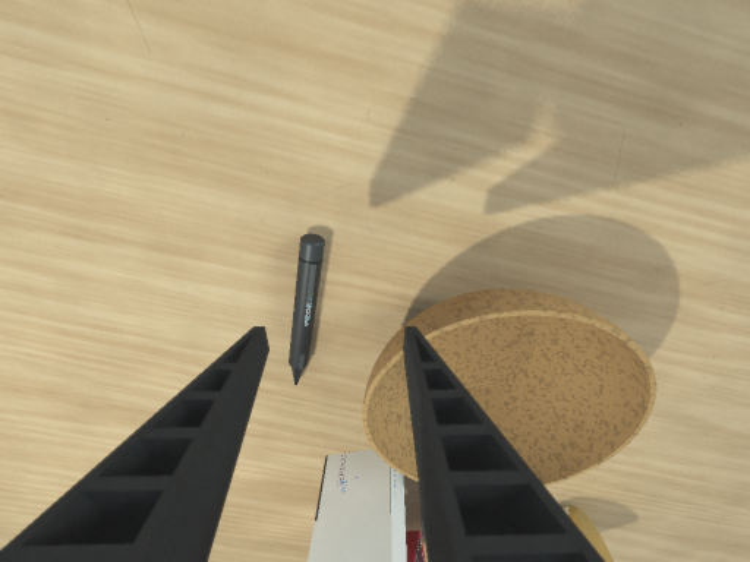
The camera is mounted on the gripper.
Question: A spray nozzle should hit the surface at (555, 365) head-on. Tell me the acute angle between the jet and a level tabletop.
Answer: 49 deg

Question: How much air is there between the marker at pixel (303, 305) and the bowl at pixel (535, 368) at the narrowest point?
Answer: 0.048 meters

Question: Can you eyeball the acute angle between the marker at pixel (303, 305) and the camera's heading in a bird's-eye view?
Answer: 8 deg

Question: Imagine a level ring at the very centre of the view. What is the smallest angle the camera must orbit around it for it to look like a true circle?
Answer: 31 deg

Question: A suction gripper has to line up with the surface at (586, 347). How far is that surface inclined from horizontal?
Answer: 51 deg

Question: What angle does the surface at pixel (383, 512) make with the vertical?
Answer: 0 deg

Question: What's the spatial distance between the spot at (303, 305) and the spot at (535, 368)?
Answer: 0.160 meters

